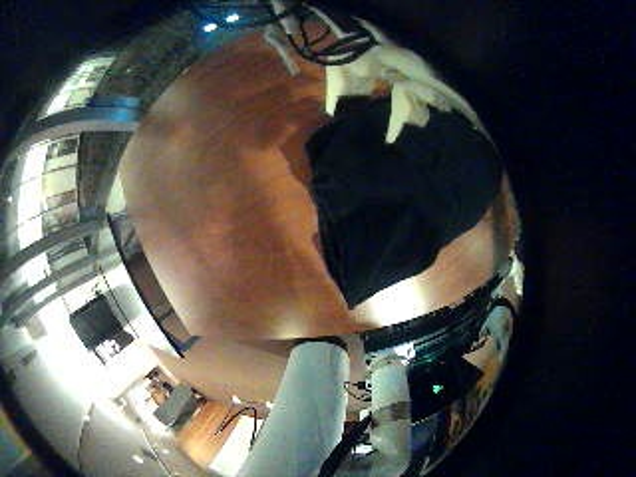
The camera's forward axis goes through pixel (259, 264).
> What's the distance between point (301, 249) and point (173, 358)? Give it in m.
4.441 meters
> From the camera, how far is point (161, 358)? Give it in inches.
152.6 inches
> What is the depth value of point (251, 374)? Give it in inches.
71.8 inches
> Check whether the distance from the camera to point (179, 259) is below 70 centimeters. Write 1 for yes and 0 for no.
1
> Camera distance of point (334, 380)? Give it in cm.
72.9 centimeters
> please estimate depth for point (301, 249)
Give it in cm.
19.5 centimeters
